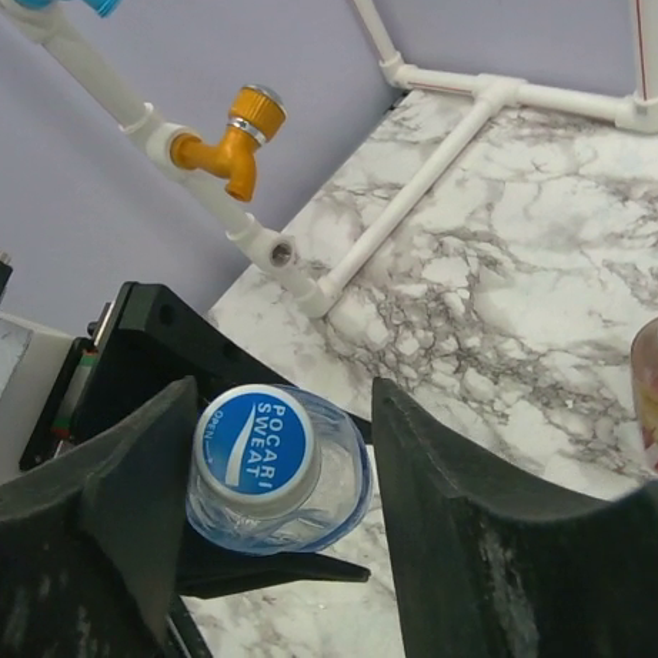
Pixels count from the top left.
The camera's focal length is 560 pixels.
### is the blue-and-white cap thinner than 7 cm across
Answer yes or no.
yes

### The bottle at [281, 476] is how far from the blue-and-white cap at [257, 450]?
approximately 0.8 cm

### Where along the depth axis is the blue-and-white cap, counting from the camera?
approximately 13.3 cm

